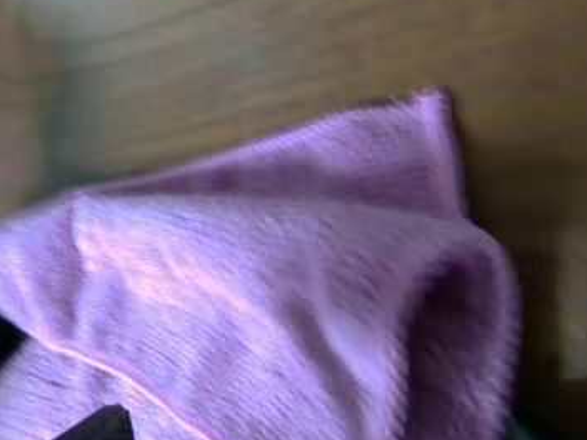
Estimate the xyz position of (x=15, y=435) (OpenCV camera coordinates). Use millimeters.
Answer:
(-112, 88, 218)

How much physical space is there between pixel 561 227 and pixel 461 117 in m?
0.03

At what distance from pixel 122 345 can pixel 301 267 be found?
0.282 ft

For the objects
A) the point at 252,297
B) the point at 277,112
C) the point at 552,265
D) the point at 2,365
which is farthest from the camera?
the point at 2,365

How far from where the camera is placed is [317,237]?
4.27 inches

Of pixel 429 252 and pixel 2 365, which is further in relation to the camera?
pixel 2 365

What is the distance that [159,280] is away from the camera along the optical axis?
158mm

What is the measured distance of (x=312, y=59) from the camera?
0.14 metres

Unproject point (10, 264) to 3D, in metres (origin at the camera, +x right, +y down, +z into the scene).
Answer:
(-0.108, 0.017, 0.209)

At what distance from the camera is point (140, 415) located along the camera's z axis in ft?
0.54

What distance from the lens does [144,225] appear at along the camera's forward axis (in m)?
0.16

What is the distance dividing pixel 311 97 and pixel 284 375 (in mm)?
69

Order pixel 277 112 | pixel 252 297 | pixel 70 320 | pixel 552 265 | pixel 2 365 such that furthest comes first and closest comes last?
pixel 2 365 → pixel 70 320 → pixel 277 112 → pixel 252 297 → pixel 552 265

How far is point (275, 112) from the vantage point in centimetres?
14.8

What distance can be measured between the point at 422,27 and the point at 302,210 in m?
0.05

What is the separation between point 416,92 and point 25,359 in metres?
0.20

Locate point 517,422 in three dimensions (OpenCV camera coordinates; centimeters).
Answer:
(3.7, 3.3, 8.6)

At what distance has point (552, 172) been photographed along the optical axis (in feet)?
0.30

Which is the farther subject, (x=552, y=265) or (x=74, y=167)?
(x=74, y=167)

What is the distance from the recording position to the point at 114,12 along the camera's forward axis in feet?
0.75

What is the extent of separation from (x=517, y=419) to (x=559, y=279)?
25 millimetres

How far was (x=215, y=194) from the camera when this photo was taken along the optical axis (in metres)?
0.16

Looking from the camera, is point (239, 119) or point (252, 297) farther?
point (239, 119)
